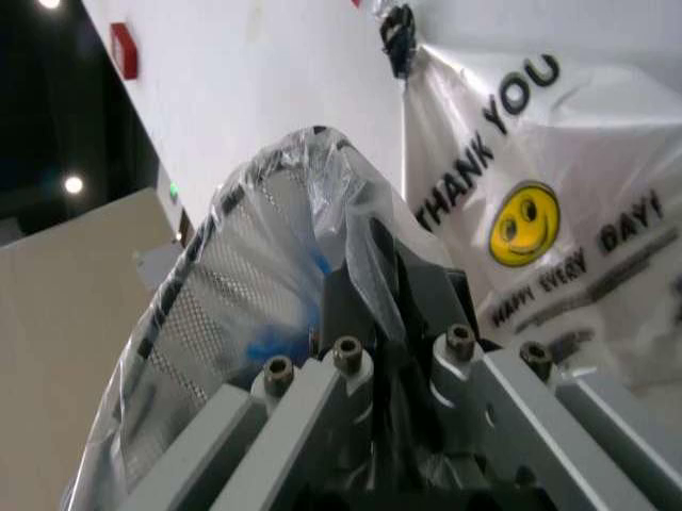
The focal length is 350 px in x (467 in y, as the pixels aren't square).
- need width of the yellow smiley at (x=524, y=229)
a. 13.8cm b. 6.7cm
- b
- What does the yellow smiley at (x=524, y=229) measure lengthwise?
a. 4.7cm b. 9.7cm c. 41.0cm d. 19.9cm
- b
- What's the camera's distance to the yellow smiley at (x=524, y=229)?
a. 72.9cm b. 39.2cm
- b
